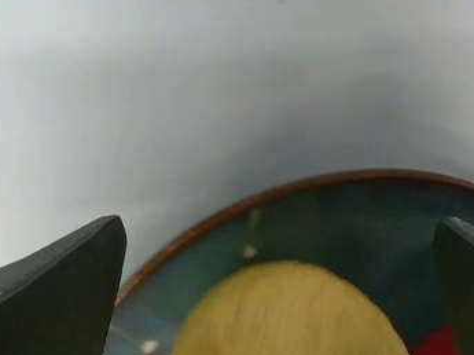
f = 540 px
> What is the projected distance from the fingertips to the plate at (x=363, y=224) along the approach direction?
0.015 m
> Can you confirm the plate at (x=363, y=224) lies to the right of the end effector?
yes
